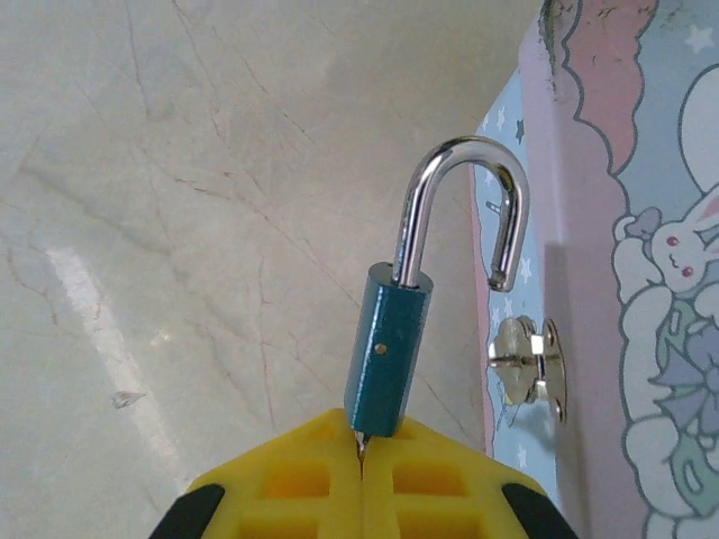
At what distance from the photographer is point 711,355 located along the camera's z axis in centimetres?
8.5

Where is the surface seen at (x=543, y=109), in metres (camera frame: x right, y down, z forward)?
(0.040, -0.034, 0.092)

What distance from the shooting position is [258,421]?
0.511 feet

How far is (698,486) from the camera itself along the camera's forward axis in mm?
82

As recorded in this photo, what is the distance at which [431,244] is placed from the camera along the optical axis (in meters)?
0.162

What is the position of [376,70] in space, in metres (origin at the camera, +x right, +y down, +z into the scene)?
(0.009, -0.077, 0.169)

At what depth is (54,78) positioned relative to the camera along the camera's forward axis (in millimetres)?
168

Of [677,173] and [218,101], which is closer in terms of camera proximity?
[677,173]

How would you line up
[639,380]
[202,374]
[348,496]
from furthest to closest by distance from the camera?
1. [202,374]
2. [639,380]
3. [348,496]

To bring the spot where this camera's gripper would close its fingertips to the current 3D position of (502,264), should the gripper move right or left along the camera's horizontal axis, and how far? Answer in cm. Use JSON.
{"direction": "right", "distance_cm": 2.8}

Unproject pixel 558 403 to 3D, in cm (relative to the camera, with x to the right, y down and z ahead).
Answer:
(4.3, 2.8, 9.2)

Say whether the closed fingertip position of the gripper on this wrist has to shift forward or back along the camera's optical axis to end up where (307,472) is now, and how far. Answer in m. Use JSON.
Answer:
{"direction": "back", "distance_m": 0.021}

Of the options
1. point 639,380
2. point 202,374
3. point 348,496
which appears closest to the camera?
point 348,496

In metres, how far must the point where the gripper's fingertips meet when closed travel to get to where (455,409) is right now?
0.074

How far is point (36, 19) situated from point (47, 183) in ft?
0.216

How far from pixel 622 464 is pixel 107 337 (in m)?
0.160

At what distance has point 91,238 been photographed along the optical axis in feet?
0.531

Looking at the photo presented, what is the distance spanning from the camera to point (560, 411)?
0.300 ft

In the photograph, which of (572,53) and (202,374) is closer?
(572,53)

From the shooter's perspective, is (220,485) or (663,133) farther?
(663,133)

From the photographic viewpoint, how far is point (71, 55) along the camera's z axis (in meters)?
0.169

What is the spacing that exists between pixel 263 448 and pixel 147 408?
0.331 feet

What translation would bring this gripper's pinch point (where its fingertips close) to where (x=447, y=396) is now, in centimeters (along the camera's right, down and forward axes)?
(3.2, 1.0, 6.4)

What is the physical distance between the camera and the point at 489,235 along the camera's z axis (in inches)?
5.83

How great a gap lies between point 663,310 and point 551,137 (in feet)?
0.133

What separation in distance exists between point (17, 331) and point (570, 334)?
7.08 inches

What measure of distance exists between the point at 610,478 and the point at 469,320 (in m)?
0.080
